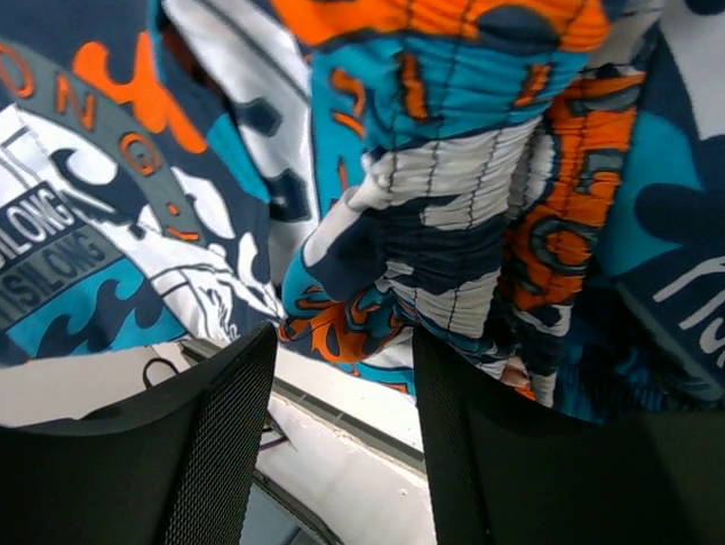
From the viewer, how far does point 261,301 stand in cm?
18.4

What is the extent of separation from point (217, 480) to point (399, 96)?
0.265ft

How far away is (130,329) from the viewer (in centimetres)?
23.0

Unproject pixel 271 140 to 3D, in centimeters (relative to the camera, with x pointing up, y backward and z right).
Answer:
(3.5, -11.8, -2.4)

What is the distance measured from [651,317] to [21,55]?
202 mm

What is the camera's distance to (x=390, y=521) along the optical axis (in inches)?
18.04

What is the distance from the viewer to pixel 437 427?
4.00 inches

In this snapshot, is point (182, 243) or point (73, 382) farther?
point (73, 382)

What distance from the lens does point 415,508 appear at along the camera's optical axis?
377mm

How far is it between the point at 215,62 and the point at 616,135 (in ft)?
0.28

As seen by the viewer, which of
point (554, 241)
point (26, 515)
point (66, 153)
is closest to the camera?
point (26, 515)

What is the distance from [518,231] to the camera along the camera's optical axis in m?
0.10

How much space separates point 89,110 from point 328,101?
11.2 centimetres

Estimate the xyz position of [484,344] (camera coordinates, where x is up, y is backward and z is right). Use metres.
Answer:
(-0.019, -0.121, 0.033)

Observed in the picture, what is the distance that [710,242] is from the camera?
3.14 inches

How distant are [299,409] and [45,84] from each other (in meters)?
0.34

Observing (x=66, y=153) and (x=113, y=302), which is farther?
(x=113, y=302)

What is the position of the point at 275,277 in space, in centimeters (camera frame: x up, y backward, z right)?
(-0.2, -16.3, -3.2)

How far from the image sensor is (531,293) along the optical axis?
0.329 feet

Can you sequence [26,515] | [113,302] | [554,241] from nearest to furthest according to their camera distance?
[26,515]
[554,241]
[113,302]

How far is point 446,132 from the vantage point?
3.06 inches

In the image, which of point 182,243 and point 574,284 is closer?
point 574,284

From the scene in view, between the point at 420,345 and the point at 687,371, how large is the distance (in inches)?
2.48
